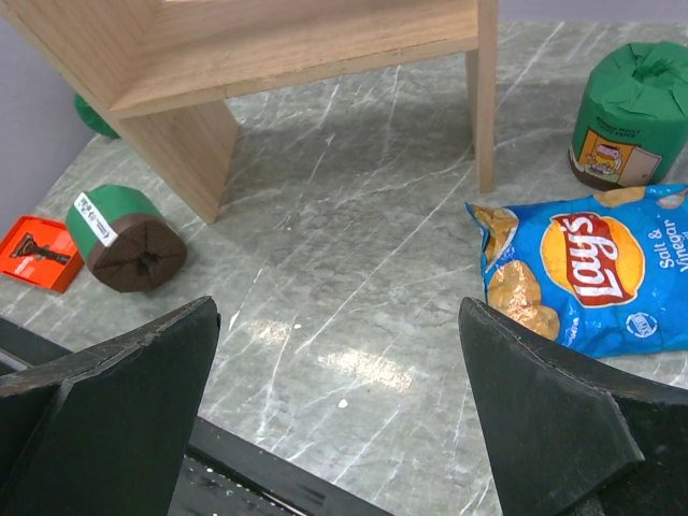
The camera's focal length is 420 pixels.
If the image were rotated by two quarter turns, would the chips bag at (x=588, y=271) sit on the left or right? Left
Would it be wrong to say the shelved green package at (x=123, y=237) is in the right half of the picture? Yes
